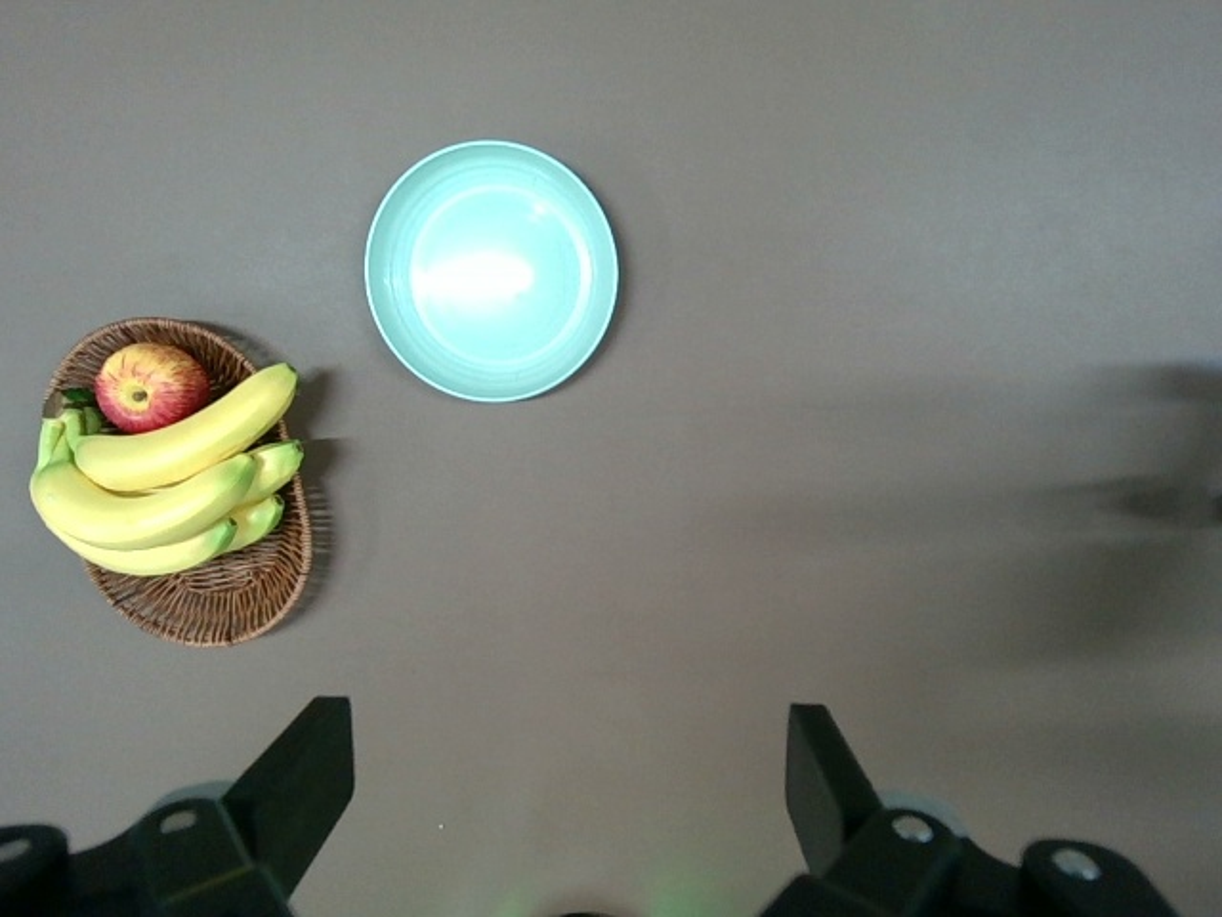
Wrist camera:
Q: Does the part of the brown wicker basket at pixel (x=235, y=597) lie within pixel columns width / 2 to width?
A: No.
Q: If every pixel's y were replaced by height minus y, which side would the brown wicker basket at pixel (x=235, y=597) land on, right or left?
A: Left.
